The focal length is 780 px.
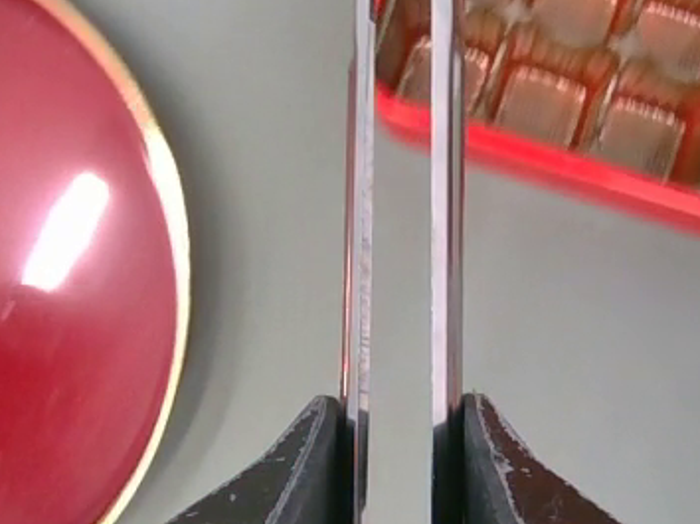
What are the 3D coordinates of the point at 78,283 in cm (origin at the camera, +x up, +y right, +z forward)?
(-1.0, -11.6, 34.4)

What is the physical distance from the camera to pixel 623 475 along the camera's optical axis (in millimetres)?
313

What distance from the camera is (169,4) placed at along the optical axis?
13.78 inches

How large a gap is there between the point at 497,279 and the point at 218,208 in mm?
123

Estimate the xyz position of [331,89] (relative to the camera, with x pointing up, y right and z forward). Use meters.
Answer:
(0.073, -0.007, 0.339)

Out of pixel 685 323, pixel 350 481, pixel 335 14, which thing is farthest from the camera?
pixel 335 14

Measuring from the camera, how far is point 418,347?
327mm

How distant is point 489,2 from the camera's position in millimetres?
322

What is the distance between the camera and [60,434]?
341mm

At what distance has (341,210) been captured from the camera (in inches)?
13.12

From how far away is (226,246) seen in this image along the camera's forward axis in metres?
0.34

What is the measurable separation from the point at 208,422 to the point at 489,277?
13.5cm

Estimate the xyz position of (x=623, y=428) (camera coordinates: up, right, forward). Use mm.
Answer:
(-70, 115, 314)

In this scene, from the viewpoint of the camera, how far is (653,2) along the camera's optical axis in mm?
315

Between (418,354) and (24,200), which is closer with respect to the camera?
(418,354)

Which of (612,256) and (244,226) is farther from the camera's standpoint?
(244,226)

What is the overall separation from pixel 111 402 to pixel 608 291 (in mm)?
216

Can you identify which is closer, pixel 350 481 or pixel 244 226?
pixel 350 481

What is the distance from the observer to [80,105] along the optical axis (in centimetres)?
34.8

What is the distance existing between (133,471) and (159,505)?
2.9 cm

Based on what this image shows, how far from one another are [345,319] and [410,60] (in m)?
0.11

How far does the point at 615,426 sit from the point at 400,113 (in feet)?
0.52

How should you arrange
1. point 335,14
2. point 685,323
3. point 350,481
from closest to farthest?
point 350,481 → point 685,323 → point 335,14
